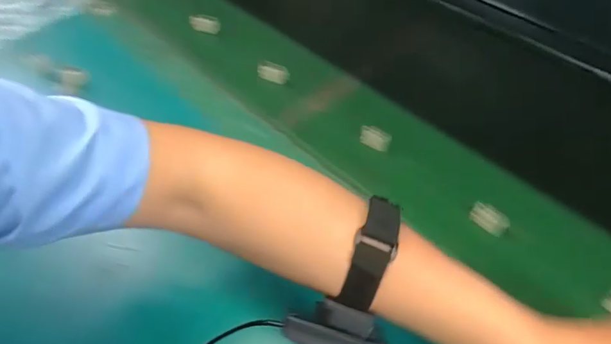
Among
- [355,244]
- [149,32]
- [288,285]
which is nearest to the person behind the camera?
[355,244]

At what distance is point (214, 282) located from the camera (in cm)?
42.1

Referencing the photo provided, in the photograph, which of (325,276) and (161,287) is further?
(161,287)

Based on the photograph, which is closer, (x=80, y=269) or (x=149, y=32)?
(x=80, y=269)

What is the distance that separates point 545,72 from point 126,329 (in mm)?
634

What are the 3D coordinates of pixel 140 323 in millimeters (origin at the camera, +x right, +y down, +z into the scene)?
(-162, 148, 420)

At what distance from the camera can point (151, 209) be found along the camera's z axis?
271mm

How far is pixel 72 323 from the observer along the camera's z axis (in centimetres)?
41.0

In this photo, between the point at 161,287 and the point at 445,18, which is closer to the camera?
the point at 161,287

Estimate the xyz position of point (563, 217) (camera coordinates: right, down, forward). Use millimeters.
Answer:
(267, 48, 443)

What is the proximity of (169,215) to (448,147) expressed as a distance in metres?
0.33

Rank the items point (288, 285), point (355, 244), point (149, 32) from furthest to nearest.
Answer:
point (149, 32), point (288, 285), point (355, 244)

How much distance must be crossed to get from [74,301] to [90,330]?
0.03 meters

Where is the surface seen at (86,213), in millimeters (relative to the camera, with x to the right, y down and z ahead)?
(-121, 23, 237)

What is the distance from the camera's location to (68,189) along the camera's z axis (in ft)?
0.72

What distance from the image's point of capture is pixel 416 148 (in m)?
0.50

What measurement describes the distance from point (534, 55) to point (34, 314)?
27.73 inches

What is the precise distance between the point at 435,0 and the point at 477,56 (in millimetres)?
149

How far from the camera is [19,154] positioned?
0.21 meters

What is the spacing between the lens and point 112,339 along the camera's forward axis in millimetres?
413

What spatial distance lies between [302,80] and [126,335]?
14.70 inches

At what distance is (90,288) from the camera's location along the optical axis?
1.365ft

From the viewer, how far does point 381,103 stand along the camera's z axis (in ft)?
1.77
